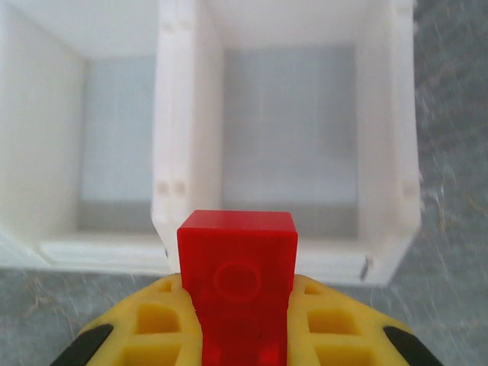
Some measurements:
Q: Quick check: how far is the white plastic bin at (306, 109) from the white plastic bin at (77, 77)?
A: approximately 7.6 inches
